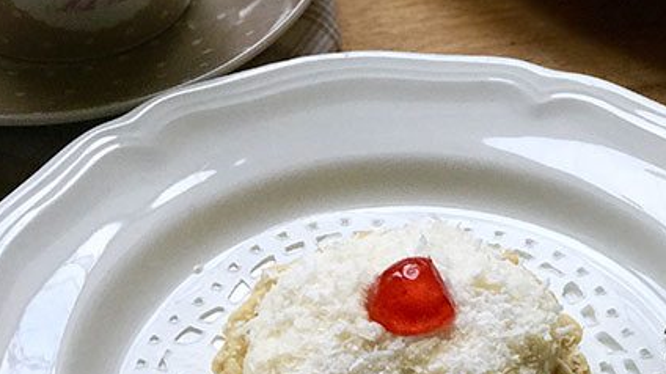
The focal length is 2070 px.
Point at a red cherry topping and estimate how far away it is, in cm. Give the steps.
Location: (410, 297)
Endpoints: (366, 296), (453, 304)
Size in the image = sqrt((453 - 366)^2 + (304 - 296)^2) = 87 px
True size: about 1.8 cm
Distance from the camera = focal length * true size / size in the image = 2070 * 1.8 / 87 = 42.8 cm
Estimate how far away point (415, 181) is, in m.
0.489
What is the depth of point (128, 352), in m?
0.453
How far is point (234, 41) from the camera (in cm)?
51.8
